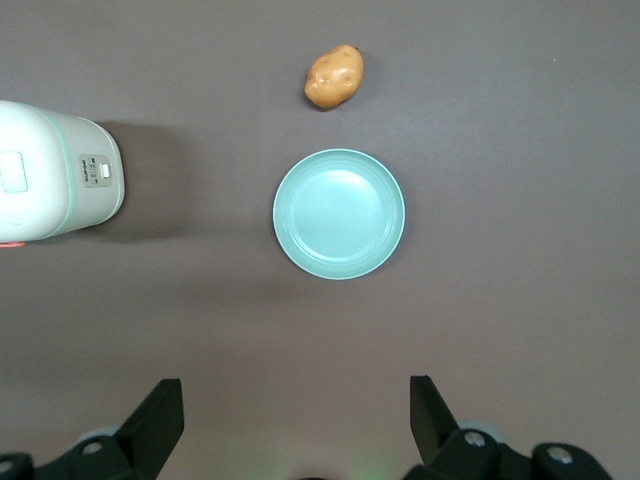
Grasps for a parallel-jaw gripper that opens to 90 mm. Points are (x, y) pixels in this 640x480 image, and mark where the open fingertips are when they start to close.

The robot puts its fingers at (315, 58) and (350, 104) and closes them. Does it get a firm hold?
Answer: Yes

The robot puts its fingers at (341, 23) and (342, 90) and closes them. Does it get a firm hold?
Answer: No

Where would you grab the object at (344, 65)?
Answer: [[319, 52], [349, 107]]

